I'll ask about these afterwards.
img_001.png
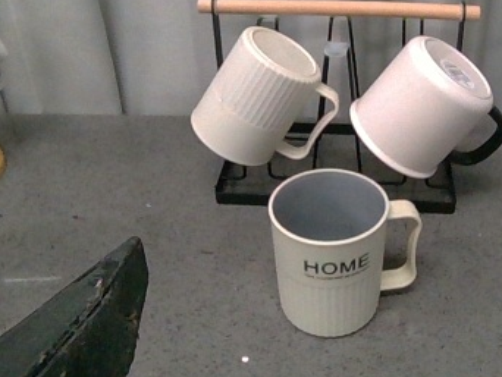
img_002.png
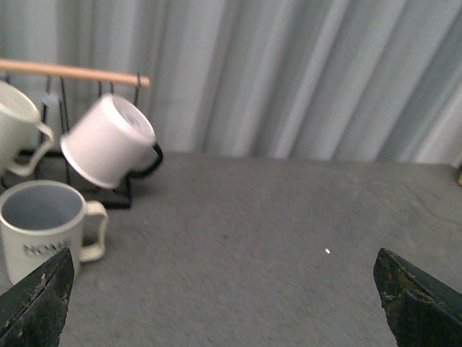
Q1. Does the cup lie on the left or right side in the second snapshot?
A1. Left

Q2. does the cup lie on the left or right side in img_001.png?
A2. Right

